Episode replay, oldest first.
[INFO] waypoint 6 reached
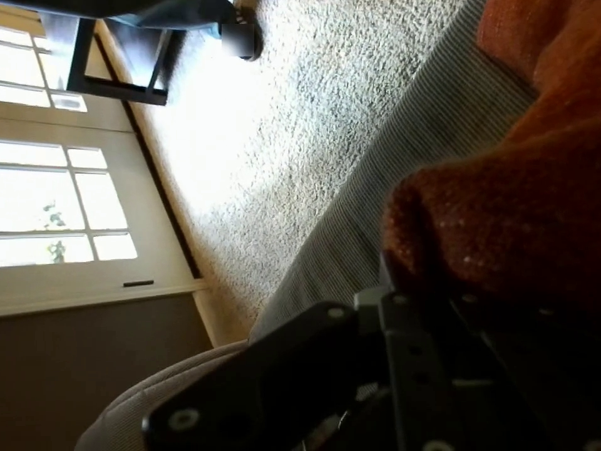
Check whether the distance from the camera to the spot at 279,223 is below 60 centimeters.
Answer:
No.
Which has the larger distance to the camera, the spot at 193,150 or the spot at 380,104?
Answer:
spot at 193,150
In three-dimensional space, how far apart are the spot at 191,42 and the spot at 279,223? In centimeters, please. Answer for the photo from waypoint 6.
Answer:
92
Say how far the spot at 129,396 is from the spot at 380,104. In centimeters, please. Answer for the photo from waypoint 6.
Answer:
84
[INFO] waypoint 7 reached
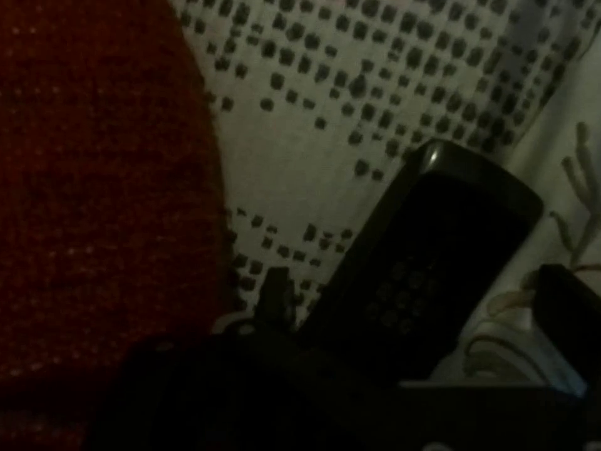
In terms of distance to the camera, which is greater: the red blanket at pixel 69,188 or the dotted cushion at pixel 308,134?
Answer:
dotted cushion
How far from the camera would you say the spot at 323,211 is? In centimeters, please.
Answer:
17
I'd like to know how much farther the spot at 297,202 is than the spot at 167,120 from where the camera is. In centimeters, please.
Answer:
3
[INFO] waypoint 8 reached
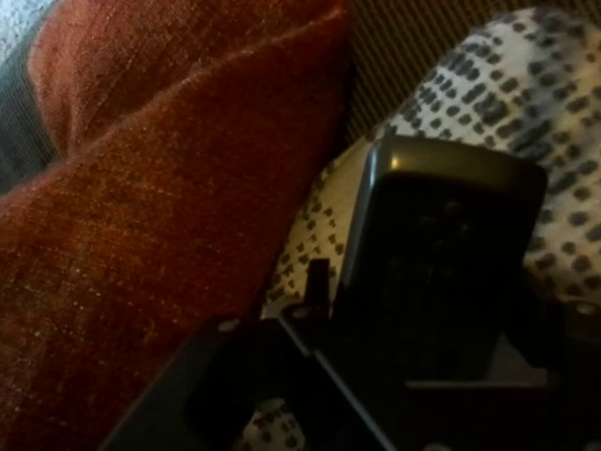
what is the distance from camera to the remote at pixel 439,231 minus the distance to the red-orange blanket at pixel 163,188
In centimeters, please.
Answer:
-6
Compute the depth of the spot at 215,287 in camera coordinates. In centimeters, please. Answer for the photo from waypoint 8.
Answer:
18
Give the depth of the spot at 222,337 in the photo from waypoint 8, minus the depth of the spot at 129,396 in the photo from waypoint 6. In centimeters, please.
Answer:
-73
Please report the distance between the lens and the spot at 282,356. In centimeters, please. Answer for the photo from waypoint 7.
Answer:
10
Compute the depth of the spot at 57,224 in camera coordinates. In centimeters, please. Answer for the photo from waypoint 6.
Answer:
200
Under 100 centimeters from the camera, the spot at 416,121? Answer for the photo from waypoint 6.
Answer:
Yes.
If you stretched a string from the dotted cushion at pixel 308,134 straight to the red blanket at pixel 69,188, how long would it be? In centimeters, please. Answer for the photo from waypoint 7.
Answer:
8
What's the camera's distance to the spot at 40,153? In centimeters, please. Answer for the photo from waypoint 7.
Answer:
12
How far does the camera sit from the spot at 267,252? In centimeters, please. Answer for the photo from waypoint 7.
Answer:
18
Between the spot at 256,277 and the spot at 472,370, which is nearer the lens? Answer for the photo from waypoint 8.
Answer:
spot at 472,370
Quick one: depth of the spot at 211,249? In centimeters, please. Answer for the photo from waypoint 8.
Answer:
18
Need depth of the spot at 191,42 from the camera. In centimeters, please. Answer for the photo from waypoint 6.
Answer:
191
